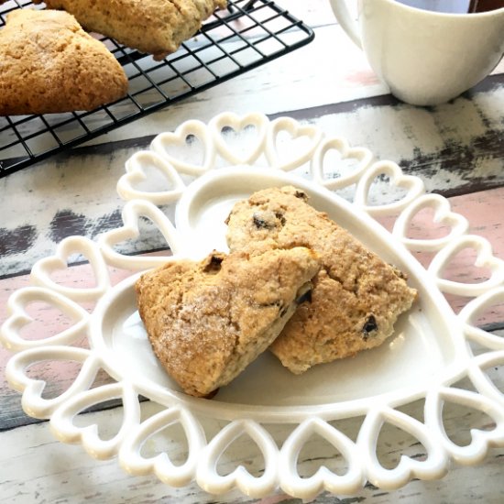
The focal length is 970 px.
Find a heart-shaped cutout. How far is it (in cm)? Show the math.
Position in the image: (39, 385)
Opposite edges: (13, 388), (96, 361)
Apparent size = √((96 - 13)² + (388 - 361)²) = 87 px
Actual size ≈ 3.6 cm
Distance from the camera = focal length · actual size / apparent size = 970 · 3.6 / 87 = 40.1 cm
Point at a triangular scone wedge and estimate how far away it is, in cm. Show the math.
Position in the image: (337, 283)
Opposite edges: (255, 193), (376, 345)
Apparent size = √((376 - 255)² + (345 - 193)²) = 194 px
Actual size ≈ 8.6 cm
Distance from the camera = focal length · actual size / apparent size = 970 · 8.6 / 194 = 43.0 cm
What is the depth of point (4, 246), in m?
0.502
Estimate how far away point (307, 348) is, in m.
0.415
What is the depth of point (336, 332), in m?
0.420
